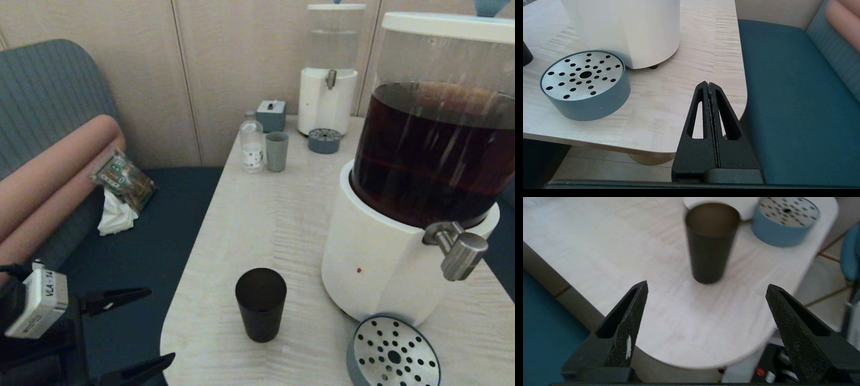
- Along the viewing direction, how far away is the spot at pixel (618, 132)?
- 25.4 centimeters
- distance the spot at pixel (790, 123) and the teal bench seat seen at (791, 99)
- 12.4 centimeters
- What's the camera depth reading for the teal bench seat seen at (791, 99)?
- 70.3 centimeters
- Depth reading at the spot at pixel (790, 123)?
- 62.7 centimeters
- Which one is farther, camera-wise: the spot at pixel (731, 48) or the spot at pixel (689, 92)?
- The spot at pixel (731, 48)
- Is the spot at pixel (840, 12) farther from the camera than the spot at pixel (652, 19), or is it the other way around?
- The spot at pixel (840, 12)
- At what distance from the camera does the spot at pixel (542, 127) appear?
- 25.2 centimeters
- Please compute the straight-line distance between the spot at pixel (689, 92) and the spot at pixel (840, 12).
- 102.0 centimeters
